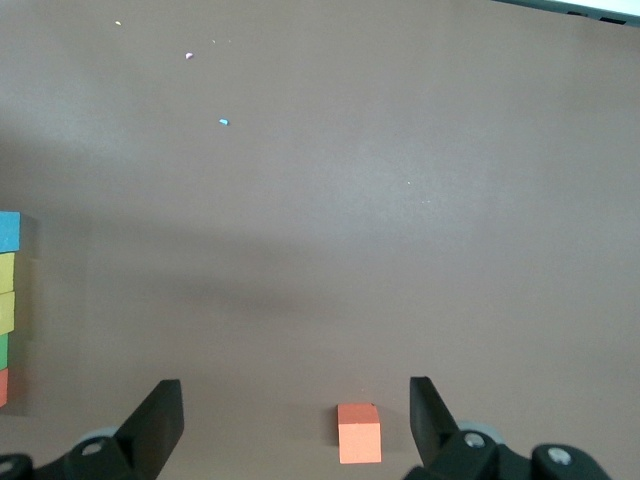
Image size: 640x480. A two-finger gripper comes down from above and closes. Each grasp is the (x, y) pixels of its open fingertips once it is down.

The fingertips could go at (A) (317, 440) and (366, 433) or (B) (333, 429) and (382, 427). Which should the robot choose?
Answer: B

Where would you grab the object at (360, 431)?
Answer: [[332, 431], [384, 430]]

